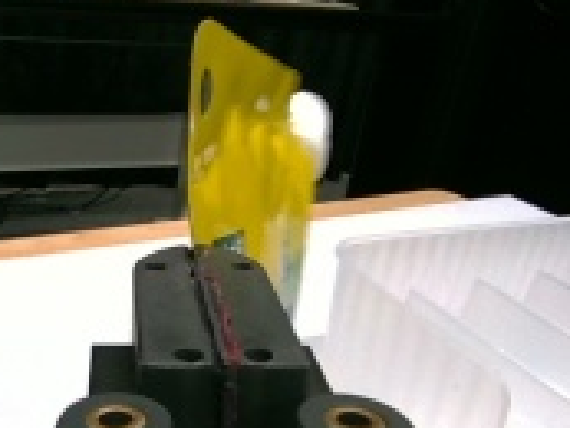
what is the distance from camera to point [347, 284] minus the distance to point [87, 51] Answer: -151 cm
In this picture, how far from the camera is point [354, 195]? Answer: 171 cm
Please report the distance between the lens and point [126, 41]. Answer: 193 cm
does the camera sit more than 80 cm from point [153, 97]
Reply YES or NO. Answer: YES
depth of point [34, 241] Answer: 54 cm
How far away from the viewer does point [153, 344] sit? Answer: 9 cm
